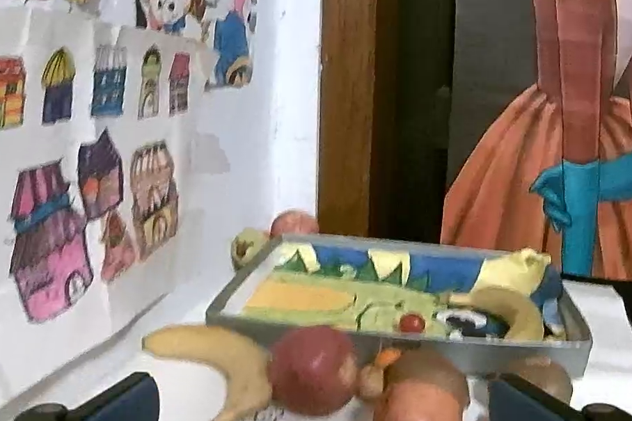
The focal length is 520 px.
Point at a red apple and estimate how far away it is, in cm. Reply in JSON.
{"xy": [313, 369], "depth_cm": 35.7}
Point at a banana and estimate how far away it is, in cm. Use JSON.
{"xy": [518, 310], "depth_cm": 48.8}
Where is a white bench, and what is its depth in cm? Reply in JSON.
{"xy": [626, 327], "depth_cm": 52.4}
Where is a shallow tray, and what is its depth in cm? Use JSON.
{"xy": [575, 342], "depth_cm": 44.3}
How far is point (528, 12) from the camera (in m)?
0.790
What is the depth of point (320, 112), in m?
0.723
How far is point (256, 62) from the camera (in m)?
0.651
